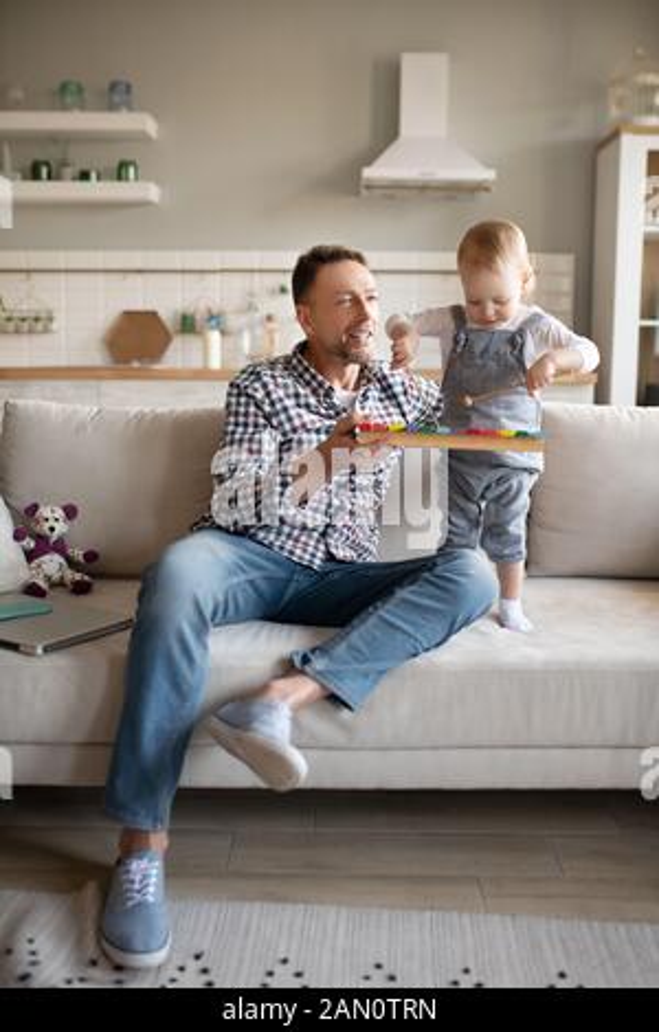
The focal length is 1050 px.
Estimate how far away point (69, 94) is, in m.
4.918
